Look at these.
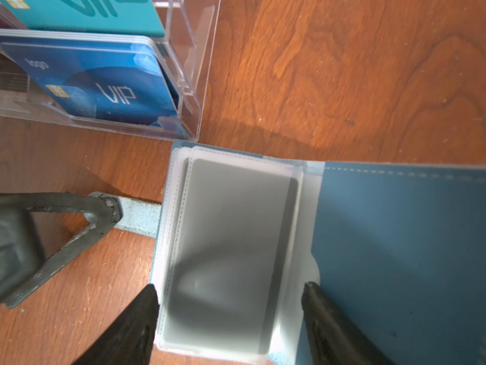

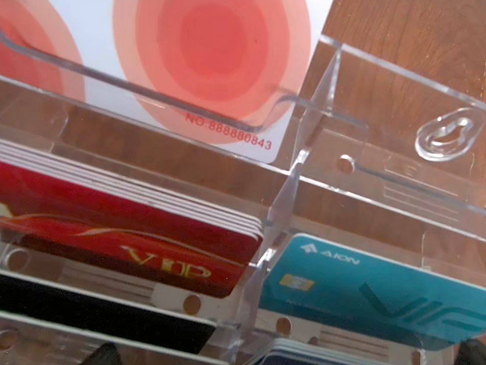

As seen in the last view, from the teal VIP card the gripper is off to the left.
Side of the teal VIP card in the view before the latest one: left.
